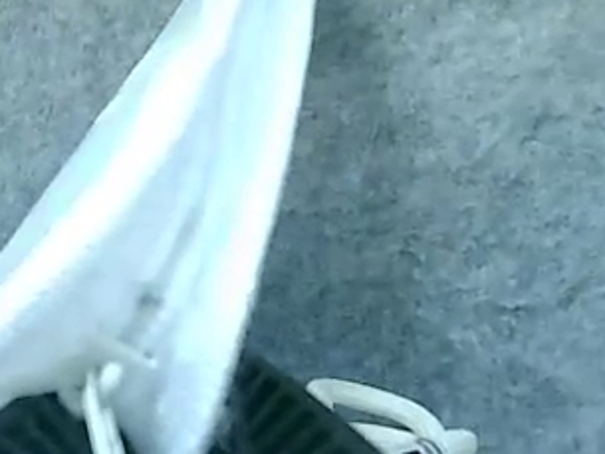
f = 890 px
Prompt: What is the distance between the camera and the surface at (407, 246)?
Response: 25.6 centimetres.

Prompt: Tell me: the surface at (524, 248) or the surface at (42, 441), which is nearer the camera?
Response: The surface at (42, 441).

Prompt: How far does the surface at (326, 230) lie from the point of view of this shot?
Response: 26.9 centimetres.

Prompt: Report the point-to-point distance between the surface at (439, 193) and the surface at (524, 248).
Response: 2.8 centimetres.

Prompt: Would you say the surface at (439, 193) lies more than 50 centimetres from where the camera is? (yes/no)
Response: No.

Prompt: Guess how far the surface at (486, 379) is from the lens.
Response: 23.8 centimetres.

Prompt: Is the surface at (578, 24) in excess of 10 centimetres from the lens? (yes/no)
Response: Yes.

